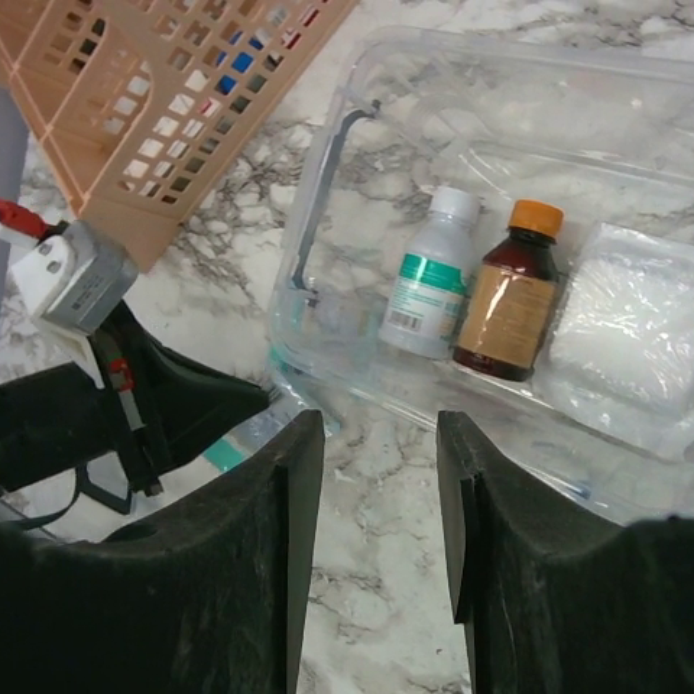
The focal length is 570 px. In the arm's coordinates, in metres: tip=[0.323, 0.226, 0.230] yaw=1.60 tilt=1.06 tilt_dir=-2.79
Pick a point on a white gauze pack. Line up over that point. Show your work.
White gauze pack: at (635, 333)
Going straight down, the gripper lands at: (565, 408)
Gap right in the picture: about 0.041 m
Gap up in the picture: about 0.039 m
Picture right, in the arm's axes = (cos(yaw), sin(yaw)) = (cos(1.60), sin(1.60)) = (-0.029, 1.000)
Picture up, in the arm's axes = (-sin(yaw), cos(yaw)) = (-1.000, -0.029)
Move = gap right * picture right + gap up * picture up = 0.041 * (-0.029, 1.000) + 0.039 * (-1.000, -0.029) = (-0.040, 0.040) m
Goal = tip + move = (0.323, 0.226) + (-0.040, 0.040) = (0.283, 0.266) m
Distance to move = sqrt((-0.040)^2 + 0.040^2) = 0.057 m
Lined up already (within 0.02 m)? 0.057 >= 0.02, so no
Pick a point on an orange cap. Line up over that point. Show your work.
Orange cap: at (535, 217)
Going straight down, the gripper lands at: (565, 408)
Gap right in the picture: about -0.004 m
Gap up in the picture: about 0.104 m
Picture right, in the arm's axes = (cos(yaw), sin(yaw)) = (cos(1.60), sin(1.60)) = (-0.029, 1.000)
Picture up, in the arm's axes = (-sin(yaw), cos(yaw)) = (-1.000, -0.029)
Move = gap right * picture right + gap up * picture up = -0.004 * (-0.029, 1.000) + 0.104 * (-1.000, -0.029) = (-0.104, -0.007) m
Goal = tip + move = (0.323, 0.226) + (-0.104, -0.007) = (0.219, 0.219) m
Distance to move = sqrt((-0.104)^2 + (-0.007)^2) = 0.104 m
Lined up already (within 0.02 m)? 0.104 >= 0.02, so no
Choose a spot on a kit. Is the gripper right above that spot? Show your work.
Kit: at (375, 174)
Going straight down, the gripper lands at: (565, 408)
Gap right in the picture: about -0.127 m
Gap up in the picture: about 0.165 m
Picture right, in the arm's axes = (cos(yaw), sin(yaw)) = (cos(1.60), sin(1.60)) = (-0.029, 1.000)
Picture up, in the arm's axes = (-sin(yaw), cos(yaw)) = (-1.000, -0.029)
Move = gap right * picture right + gap up * picture up = -0.127 * (-0.029, 1.000) + 0.165 * (-1.000, -0.029) = (-0.161, -0.132) m
Goal = tip + move = (0.323, 0.226) + (-0.161, -0.132) = (0.162, 0.094) m
Distance to move = sqrt((-0.161)^2 + (-0.132)^2) = 0.208 m
Lined up (within 0.02 m)? 0.208 >= 0.02, so no
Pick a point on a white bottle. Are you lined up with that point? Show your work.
White bottle: at (430, 275)
Going straight down, the gripper lands at: (565, 408)
Gap right in the picture: about -0.065 m
Gap up in the picture: about 0.077 m
Picture right, in the arm's axes = (cos(yaw), sin(yaw)) = (cos(1.60), sin(1.60)) = (-0.029, 1.000)
Picture up, in the arm's axes = (-sin(yaw), cos(yaw)) = (-1.000, -0.029)
Move = gap right * picture right + gap up * picture up = -0.065 * (-0.029, 1.000) + 0.077 * (-1.000, -0.029) = (-0.075, -0.067) m
Goal = tip + move = (0.323, 0.226) + (-0.075, -0.067) = (0.248, 0.159) m
Distance to move = sqrt((-0.075)^2 + (-0.067)^2) = 0.101 m
Lined up (within 0.02 m)? 0.101 >= 0.02, so no
